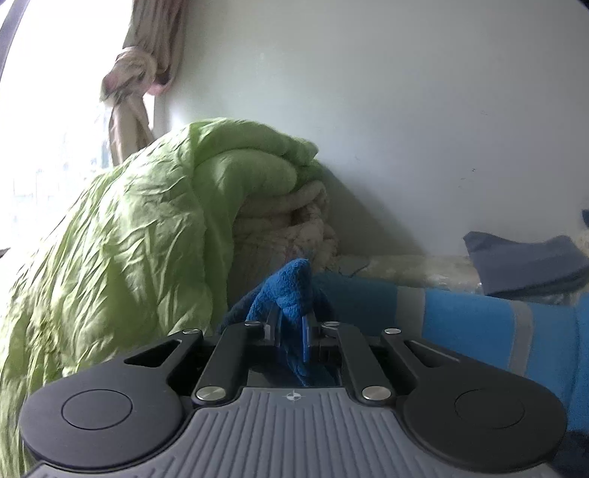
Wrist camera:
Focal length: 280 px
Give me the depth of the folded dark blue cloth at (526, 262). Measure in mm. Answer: 438mm.
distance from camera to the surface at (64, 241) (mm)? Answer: 239mm.
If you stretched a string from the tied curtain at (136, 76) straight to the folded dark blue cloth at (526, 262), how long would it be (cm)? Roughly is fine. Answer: 127cm.
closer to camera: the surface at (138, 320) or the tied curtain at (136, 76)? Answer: The surface at (138, 320).
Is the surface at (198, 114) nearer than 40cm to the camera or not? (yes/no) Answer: No.
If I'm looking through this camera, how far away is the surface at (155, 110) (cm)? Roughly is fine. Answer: 100cm.
